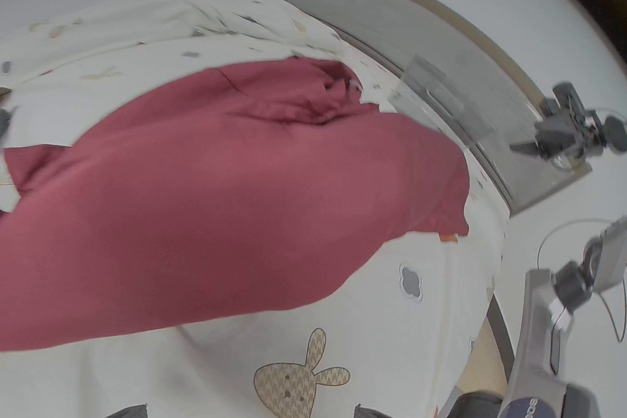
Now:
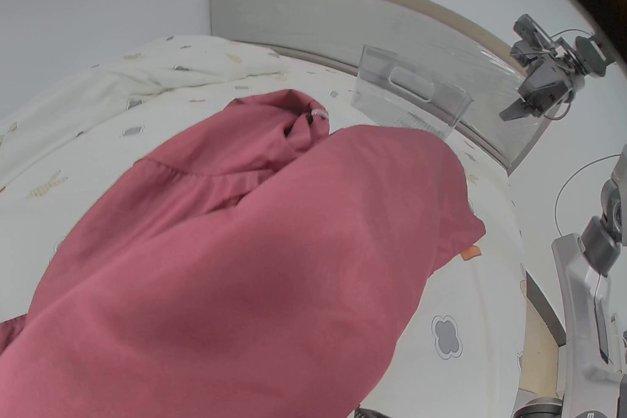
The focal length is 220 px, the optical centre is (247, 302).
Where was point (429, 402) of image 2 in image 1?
[386, 322]
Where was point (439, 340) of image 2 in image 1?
[403, 281]
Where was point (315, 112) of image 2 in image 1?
[352, 82]
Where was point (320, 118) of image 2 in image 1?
[355, 88]
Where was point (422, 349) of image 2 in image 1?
[388, 280]
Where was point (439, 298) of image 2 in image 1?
[411, 254]
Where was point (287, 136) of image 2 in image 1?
[327, 89]
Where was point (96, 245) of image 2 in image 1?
[153, 114]
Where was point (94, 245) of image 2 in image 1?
[152, 113]
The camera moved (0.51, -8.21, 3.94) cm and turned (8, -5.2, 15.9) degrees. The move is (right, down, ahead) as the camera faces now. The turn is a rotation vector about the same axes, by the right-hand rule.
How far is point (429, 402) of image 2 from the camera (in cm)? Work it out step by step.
Same point in image 1: (386, 322)
Lens distortion: too large to triangulate
Depth by eye ~ 14.8 cm
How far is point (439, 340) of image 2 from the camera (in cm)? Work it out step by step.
Same point in image 1: (403, 281)
Lens distortion: too large to triangulate
Depth by eye ~ 16.9 cm
